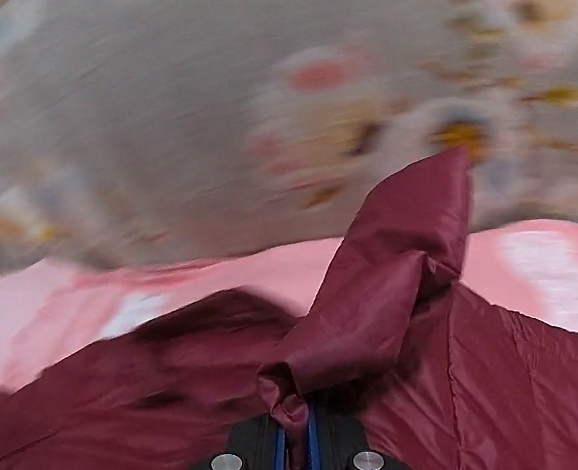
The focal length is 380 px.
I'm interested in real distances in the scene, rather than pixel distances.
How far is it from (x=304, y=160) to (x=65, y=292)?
1.553ft

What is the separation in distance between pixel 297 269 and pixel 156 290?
9.45 inches

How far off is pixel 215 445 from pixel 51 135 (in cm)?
45.4

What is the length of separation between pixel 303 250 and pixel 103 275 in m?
0.363

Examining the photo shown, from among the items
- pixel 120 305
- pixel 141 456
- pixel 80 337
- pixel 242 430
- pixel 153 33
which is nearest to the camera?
pixel 242 430

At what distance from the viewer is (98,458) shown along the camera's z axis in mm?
306

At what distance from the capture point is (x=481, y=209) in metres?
0.471

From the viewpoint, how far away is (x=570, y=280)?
0.370 m

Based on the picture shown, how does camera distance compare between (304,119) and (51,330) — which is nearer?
(304,119)

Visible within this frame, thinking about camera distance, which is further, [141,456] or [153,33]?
[153,33]

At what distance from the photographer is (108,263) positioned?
0.606 metres

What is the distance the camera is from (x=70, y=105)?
41.8cm

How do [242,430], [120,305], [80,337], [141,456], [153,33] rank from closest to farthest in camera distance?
1. [242,430]
2. [141,456]
3. [153,33]
4. [80,337]
5. [120,305]

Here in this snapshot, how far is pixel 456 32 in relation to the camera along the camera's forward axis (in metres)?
0.337

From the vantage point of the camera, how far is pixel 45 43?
0.357 m

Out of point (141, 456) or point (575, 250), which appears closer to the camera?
point (141, 456)

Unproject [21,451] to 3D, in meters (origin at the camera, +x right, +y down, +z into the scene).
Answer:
(-0.332, 0.245, 0.320)

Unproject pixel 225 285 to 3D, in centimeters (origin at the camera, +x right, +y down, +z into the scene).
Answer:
(-9.0, 7.1, 53.1)

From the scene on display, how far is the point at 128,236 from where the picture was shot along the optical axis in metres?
0.559

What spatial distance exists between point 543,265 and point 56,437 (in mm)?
635

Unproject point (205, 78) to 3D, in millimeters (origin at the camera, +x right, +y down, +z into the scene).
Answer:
(-90, -173, 387)

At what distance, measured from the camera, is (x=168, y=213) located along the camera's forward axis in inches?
20.42

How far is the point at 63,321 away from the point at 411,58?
609mm
